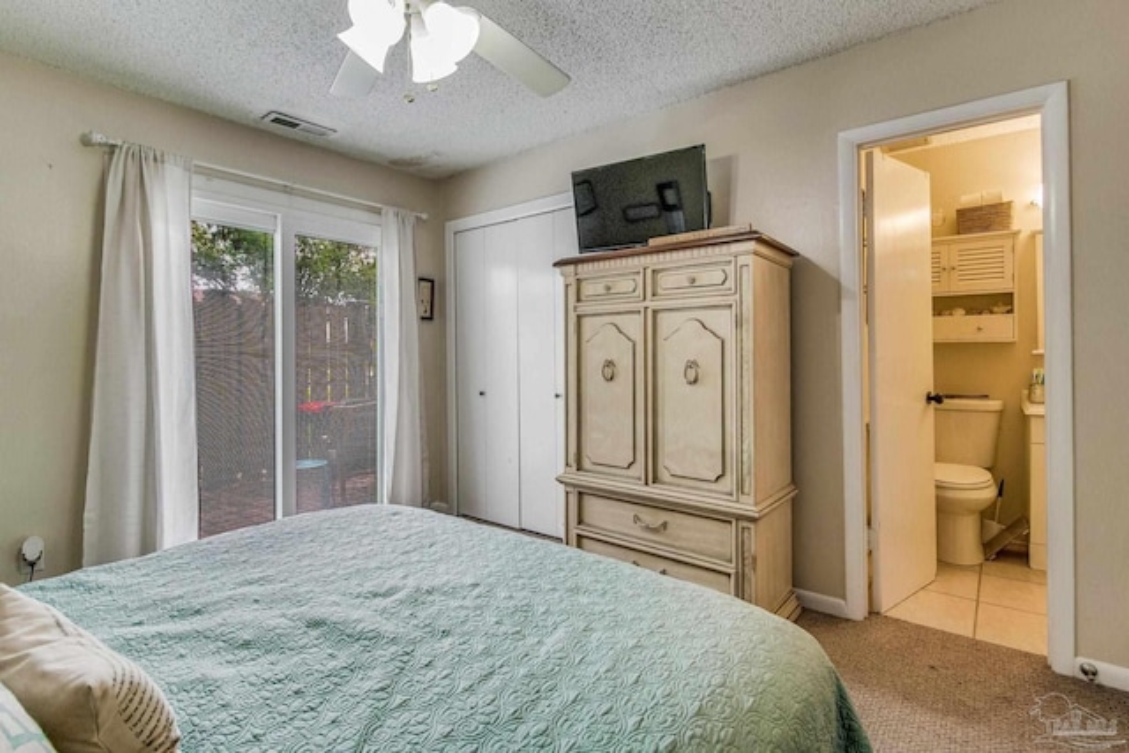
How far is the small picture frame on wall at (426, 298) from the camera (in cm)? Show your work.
Endpoints: (426, 277), (426, 321)
Real size ≈ 32.3 cm
Size in pixels = 321 - 277 = 44 px
Focal length ≈ 570 px
Distance from the camera = focal length × real size / size in pixels = 570 × 32.3 / 44 = 418.4 cm
